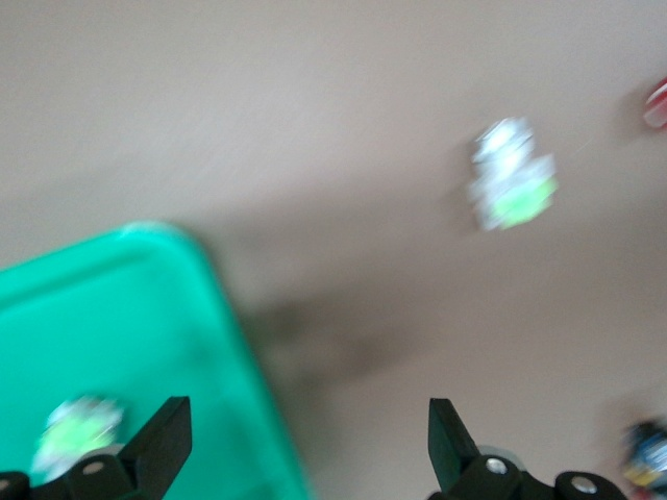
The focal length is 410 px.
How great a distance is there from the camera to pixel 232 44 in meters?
0.25

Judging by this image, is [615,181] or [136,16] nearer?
[136,16]

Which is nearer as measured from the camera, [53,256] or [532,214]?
[53,256]

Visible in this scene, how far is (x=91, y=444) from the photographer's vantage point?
268 millimetres

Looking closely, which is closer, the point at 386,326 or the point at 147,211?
the point at 147,211

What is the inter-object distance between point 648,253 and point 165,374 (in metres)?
0.39

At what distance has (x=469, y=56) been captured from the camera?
272 mm

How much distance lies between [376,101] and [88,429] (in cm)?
29.3

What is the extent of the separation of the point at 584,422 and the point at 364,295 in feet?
0.79

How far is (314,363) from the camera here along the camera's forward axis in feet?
0.99

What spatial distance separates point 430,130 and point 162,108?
0.18 metres

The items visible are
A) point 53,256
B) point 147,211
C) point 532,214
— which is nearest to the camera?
point 53,256

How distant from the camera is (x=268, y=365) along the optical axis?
297 millimetres

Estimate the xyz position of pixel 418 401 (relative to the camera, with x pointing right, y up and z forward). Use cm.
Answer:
(6.6, -11.8, 32.4)

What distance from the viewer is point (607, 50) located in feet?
0.94

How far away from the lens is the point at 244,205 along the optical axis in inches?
10.60

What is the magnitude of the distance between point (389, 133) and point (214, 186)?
0.12 meters

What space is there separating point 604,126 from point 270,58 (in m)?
0.25

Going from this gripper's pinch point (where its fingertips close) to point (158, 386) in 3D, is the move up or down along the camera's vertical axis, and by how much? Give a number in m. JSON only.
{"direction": "down", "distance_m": 0.032}

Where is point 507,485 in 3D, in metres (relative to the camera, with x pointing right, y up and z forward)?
(0.041, -0.056, 0.097)

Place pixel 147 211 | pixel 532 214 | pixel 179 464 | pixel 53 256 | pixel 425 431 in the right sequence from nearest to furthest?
pixel 179 464, pixel 53 256, pixel 147 211, pixel 532 214, pixel 425 431

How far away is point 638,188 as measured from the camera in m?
0.31

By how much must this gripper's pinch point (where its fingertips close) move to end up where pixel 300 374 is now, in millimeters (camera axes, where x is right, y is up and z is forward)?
(-17, -28, 138)

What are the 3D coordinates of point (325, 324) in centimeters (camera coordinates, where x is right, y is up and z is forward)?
(-0.8, -5.1, 29.7)

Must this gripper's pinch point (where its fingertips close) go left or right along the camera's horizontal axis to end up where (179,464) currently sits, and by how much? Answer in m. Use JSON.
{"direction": "left", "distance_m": 0.045}

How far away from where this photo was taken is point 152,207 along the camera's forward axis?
0.26m

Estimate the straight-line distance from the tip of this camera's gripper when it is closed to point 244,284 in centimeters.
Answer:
13.5
